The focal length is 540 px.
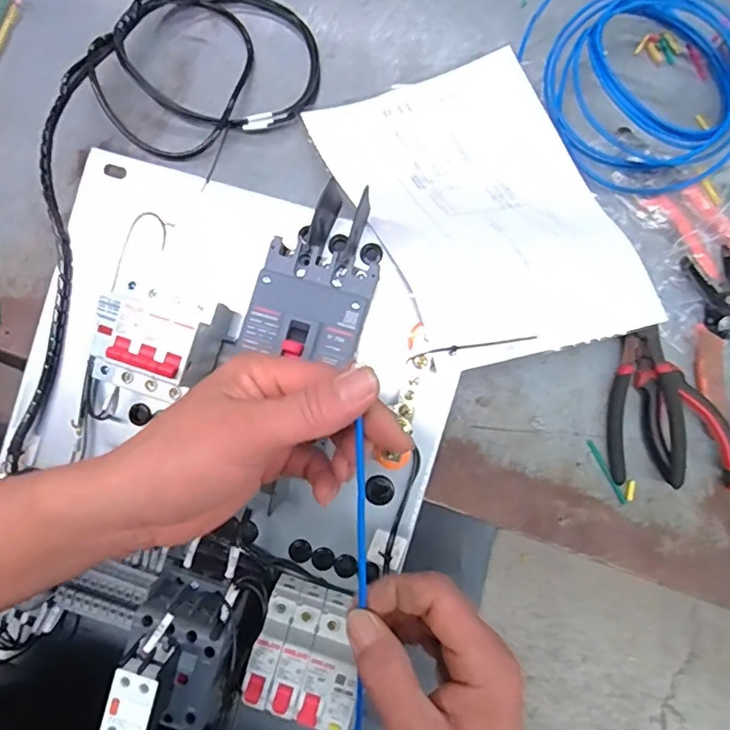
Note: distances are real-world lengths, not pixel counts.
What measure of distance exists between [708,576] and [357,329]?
1.057 ft

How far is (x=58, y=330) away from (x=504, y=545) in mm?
899

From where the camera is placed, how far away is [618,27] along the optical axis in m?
0.54

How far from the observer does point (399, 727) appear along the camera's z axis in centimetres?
25.2

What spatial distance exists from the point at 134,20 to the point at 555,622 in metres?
1.08

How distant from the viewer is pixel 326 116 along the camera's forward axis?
19.33 inches

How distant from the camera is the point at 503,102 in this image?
0.51m

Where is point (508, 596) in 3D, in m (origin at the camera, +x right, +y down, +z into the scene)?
(0.270, 0.437, 1.035)

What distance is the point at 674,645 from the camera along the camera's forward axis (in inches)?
38.42

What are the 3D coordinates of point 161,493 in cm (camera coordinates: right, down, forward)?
(-8.9, 5.6, 23.3)

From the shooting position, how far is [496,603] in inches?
40.98

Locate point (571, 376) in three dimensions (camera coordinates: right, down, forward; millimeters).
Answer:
(167, 9, 447)

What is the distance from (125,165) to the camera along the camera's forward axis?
0.42 meters

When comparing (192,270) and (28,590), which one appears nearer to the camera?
(28,590)

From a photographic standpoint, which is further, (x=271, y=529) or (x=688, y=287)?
(x=688, y=287)

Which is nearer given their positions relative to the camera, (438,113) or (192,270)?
(192,270)

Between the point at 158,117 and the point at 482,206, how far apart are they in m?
0.30

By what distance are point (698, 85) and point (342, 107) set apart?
1.132ft

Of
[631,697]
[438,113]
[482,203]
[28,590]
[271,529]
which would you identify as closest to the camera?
[28,590]

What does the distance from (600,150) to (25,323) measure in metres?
0.52

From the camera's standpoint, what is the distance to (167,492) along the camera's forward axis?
233 mm

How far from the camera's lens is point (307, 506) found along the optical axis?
0.41 meters

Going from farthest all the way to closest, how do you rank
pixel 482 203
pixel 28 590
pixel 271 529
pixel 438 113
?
pixel 438 113
pixel 482 203
pixel 271 529
pixel 28 590
